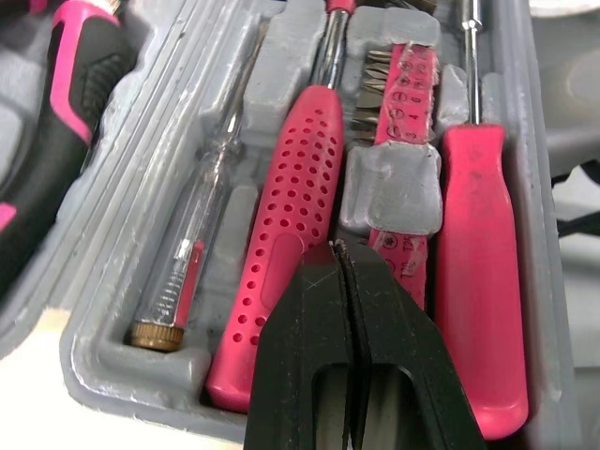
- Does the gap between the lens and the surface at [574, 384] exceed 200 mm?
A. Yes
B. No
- B
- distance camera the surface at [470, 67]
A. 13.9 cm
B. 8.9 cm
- A
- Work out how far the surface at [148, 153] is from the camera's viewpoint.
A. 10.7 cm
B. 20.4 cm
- A
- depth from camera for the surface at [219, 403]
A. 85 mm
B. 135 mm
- A
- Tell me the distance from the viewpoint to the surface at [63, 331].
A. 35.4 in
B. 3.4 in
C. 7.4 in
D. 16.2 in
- B
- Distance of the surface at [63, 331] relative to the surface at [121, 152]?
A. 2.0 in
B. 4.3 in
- A
